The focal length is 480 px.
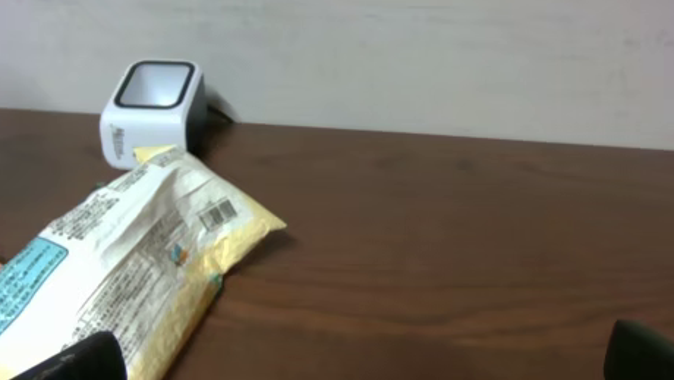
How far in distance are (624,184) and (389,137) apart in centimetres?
27.1

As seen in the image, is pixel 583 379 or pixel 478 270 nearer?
pixel 583 379

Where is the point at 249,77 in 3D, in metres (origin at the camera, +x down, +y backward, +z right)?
(-0.140, -0.599, -0.108)

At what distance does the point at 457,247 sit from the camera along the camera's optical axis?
0.40 meters

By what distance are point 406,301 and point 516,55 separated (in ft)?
1.14

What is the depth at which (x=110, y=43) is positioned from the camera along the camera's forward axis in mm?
598

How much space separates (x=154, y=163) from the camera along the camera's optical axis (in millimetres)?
328

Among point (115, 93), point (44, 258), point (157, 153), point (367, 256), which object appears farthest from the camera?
point (115, 93)

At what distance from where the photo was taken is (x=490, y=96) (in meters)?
0.57

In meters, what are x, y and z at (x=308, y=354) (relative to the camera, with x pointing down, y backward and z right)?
(0.105, -0.302, -0.018)

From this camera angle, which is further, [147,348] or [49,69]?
[49,69]

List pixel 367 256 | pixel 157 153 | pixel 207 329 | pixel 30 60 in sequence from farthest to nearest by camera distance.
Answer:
pixel 30 60, pixel 367 256, pixel 157 153, pixel 207 329

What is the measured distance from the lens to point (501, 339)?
0.31m

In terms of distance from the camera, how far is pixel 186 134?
1.634 ft

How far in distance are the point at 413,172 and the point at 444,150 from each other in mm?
72

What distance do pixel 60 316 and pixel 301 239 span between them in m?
0.20

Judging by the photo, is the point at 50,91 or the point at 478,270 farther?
the point at 50,91

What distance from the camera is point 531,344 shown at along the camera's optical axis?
30.9 cm

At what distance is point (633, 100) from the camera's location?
1.816 feet

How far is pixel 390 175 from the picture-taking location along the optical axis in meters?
0.51

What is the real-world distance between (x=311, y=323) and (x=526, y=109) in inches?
15.80

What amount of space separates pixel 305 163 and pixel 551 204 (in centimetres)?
26.0

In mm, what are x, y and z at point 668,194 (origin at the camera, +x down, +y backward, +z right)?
(5, -480, 347)
